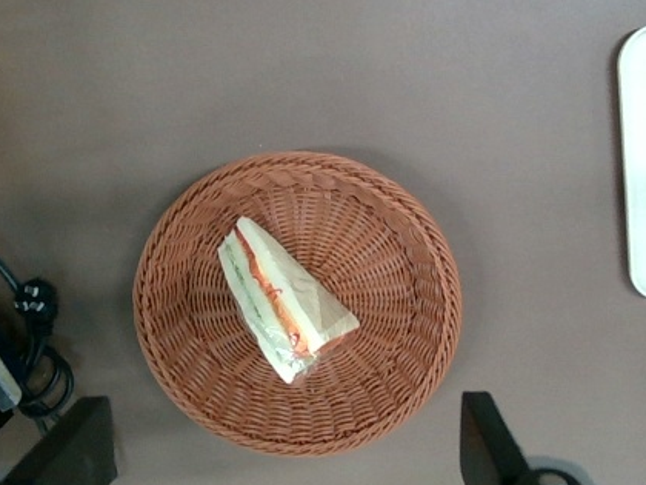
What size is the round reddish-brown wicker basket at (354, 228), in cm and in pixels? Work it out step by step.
Actual span: about 29.0 cm
Edge pixels: (134, 304), (460, 304)
Apparent span = 460 - 134 = 326 px
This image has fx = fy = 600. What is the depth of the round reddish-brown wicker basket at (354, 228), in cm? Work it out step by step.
Distance = focal length * actual span / apparent span = 600 * 29.0 / 326 = 53.4 cm
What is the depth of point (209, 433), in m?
0.62
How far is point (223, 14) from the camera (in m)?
0.53
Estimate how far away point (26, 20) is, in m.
0.52
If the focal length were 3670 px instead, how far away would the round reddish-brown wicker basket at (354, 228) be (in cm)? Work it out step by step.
Distance = focal length * actual span / apparent span = 3670 * 29.0 / 326 = 326.5 cm
